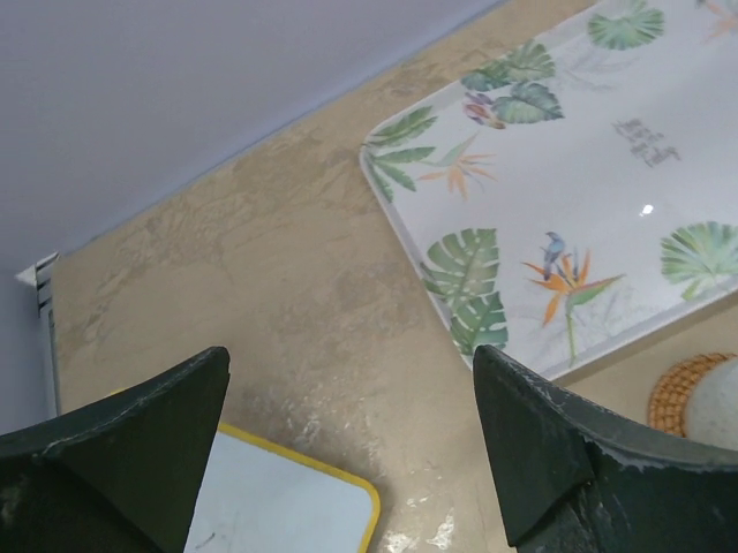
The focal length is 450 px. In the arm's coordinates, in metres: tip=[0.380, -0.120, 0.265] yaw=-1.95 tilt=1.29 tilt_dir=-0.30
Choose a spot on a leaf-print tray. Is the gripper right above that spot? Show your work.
Leaf-print tray: pixel (557, 190)
Spot straight below the gripper: (450, 437)
Gap right in the image ~ 0.117 m
Gap up in the image ~ 0.205 m
Image right, in the arm's axes = (cos(yaw), sin(yaw)) = (cos(-1.95), sin(-1.95)) = (-0.370, -0.929)
Image up, in the arm's axes = (-sin(yaw), cos(yaw)) = (0.929, -0.370)
Move = gap right * image right + gap up * image up = 0.117 * (-0.370, -0.929) + 0.205 * (0.929, -0.370) = (0.147, -0.185) m
Target = tip + move = (0.380, -0.120) + (0.147, -0.185) = (0.527, -0.305) m
Distance to move = sqrt(0.147**2 + (-0.185)**2) = 0.236 m
Lined up (within 0.02 m)? 0.236 >= 0.02, so no
